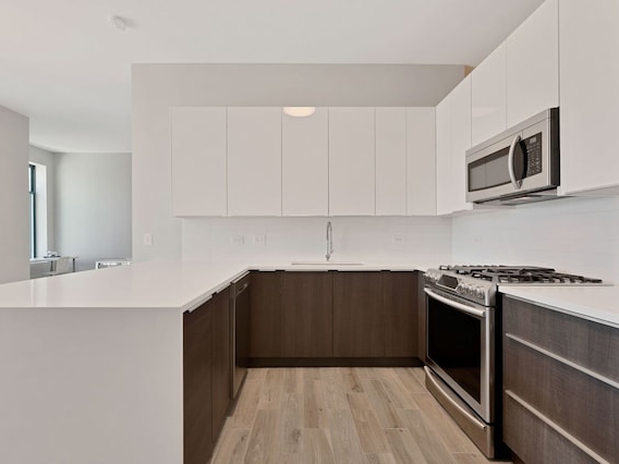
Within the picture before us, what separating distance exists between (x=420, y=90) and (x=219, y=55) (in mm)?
1904

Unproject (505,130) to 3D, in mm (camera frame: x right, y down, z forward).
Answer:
(1111, -579, 2384)

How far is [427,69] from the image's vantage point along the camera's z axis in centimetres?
398

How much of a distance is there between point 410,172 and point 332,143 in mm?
723

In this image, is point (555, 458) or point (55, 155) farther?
point (55, 155)

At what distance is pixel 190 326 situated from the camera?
145 centimetres

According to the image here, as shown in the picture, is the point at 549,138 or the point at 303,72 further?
the point at 303,72

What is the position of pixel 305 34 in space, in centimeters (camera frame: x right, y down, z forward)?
(-3, -159, 334)

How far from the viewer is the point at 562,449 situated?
1.51 m

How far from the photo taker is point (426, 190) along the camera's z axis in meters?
3.64

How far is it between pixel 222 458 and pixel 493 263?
2.33 meters

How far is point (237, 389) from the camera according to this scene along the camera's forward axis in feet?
8.31

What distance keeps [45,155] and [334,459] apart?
8.55 m

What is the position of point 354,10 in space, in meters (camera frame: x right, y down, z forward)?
(0.32, -1.59, 2.98)

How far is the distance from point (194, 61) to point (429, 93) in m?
2.25

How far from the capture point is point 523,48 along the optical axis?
2193 millimetres

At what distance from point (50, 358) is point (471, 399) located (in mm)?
1916

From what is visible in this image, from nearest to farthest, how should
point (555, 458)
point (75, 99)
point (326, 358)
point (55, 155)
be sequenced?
1. point (555, 458)
2. point (326, 358)
3. point (75, 99)
4. point (55, 155)

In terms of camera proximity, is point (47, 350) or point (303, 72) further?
point (303, 72)

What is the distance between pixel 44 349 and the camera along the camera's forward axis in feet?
4.16

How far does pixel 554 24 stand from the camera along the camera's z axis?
1.95 meters

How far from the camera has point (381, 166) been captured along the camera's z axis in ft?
11.9

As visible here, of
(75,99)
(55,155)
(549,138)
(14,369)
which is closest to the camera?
(14,369)
